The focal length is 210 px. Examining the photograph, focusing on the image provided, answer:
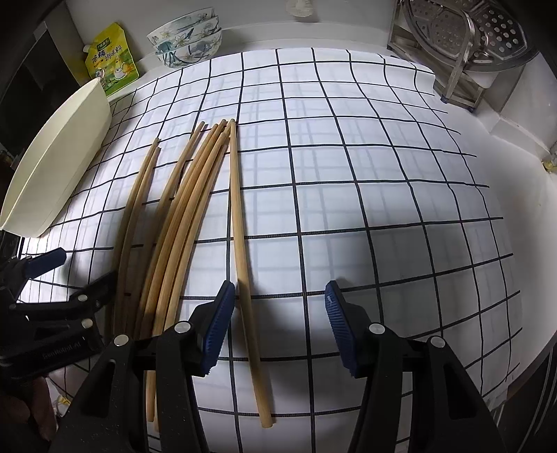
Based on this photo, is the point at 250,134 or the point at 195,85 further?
the point at 195,85

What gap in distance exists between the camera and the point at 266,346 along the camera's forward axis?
116 millimetres

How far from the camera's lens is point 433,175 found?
0.15 metres

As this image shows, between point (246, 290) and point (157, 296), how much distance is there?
64mm

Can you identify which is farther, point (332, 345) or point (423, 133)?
point (423, 133)

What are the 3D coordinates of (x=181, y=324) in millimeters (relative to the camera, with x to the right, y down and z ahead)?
(-41, 36, 76)

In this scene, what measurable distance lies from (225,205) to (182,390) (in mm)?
125

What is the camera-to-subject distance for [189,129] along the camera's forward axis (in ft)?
0.61

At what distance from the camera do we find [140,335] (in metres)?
0.11

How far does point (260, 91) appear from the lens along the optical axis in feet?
0.67

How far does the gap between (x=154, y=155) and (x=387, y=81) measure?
29.8 cm

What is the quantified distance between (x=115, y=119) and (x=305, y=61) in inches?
11.66

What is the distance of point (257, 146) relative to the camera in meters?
0.17

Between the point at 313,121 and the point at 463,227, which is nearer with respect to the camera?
the point at 463,227

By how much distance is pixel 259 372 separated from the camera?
108mm

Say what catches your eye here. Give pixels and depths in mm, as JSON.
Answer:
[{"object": "black grid", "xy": [366, 167], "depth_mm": 156}]

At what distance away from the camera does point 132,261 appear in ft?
0.46

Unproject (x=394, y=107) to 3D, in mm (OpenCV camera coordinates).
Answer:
(130, -148, 184)
